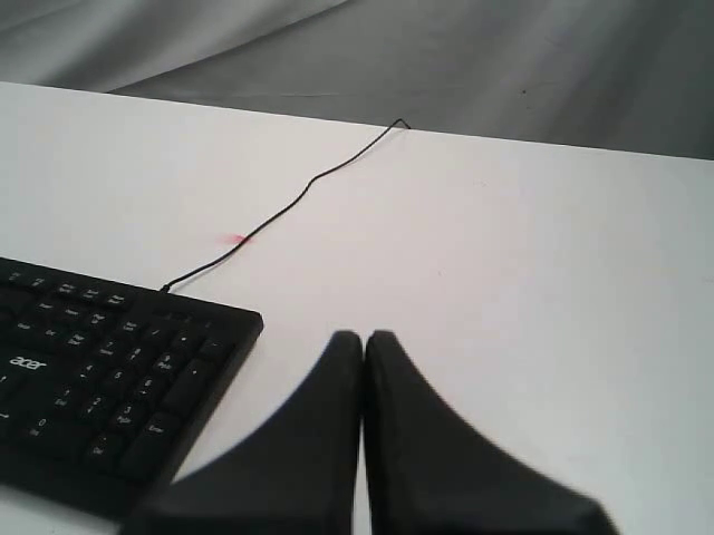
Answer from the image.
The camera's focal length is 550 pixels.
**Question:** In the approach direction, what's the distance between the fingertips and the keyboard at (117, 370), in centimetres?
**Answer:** 17.2 centimetres

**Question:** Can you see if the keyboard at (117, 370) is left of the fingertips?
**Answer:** yes

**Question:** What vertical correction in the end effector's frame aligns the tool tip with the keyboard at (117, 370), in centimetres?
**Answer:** down 10.5 centimetres

